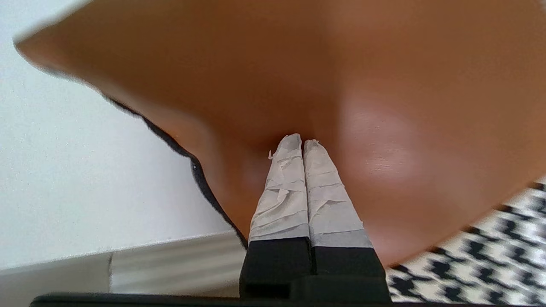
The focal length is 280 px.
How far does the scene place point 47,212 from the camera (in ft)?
0.606
